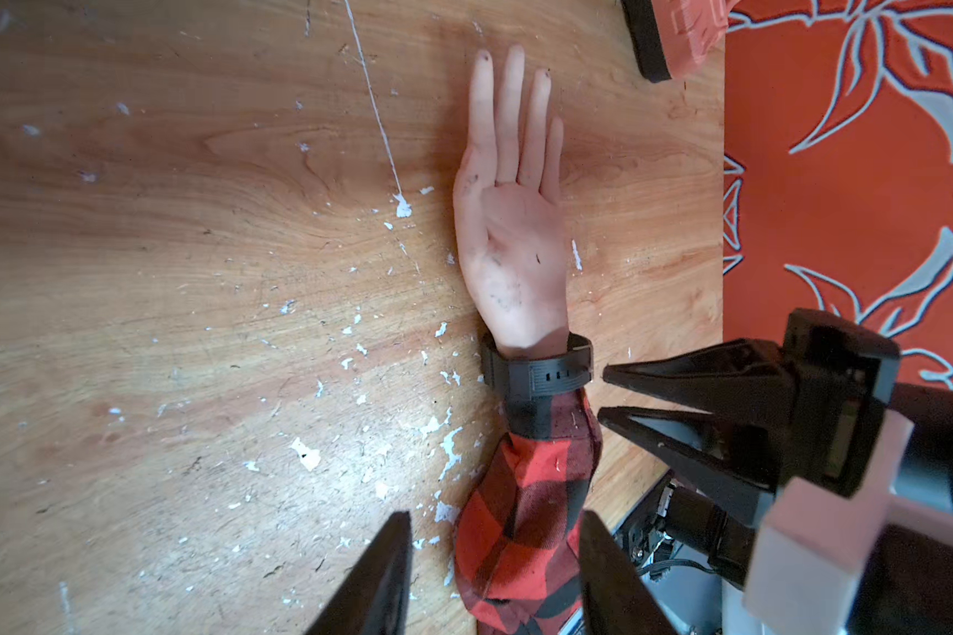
Question: The watch right of the gripper?
Answer: Yep.

Question: What's the depth of the red-and-black checked sleeve in this frame? Tell me briefly.
Answer: About 23.8 cm from the camera.

Question: The watch: still ahead of the fingertips after they advance 30 cm in the direction they face?
Answer: Nope.

